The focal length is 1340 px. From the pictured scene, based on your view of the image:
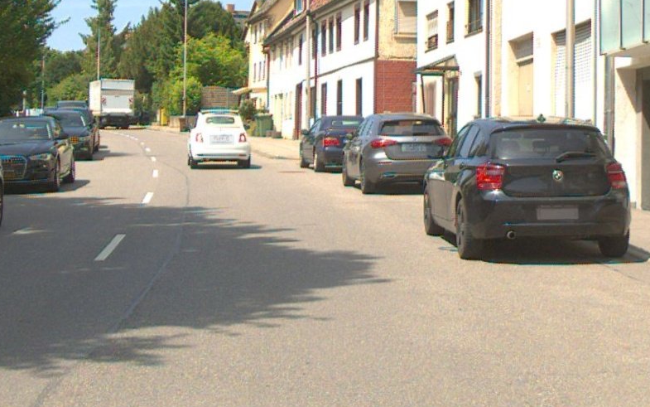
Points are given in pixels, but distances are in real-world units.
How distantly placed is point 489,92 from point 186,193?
1086 centimetres

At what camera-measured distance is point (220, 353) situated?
8.79 metres

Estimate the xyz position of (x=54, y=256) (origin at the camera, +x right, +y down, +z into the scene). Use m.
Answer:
(-3.00, 0.55, 14.93)

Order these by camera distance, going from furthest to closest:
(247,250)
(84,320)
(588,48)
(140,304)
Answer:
(588,48), (247,250), (140,304), (84,320)

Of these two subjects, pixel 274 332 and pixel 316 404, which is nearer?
pixel 316 404

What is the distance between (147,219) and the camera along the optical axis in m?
19.6

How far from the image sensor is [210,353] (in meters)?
8.76

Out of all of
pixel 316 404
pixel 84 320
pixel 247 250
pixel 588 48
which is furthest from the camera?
pixel 588 48

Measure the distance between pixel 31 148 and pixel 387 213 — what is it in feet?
31.5

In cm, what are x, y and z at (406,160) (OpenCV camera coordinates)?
(148, -75, 2411)

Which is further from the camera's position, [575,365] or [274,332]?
[274,332]

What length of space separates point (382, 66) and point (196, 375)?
36.1 metres

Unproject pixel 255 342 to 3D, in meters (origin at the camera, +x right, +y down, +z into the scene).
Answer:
(-0.47, 0.90, 9.18)

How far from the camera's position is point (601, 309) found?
1049 centimetres

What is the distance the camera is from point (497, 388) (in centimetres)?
758

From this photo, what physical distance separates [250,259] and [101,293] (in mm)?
2776

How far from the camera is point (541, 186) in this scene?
43.9ft

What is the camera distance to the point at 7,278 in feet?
42.5

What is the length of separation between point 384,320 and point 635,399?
3.03m

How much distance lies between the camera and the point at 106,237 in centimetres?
1698

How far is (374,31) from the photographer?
143ft

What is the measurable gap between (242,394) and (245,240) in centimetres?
880

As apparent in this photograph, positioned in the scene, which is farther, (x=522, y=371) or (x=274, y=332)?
(x=274, y=332)
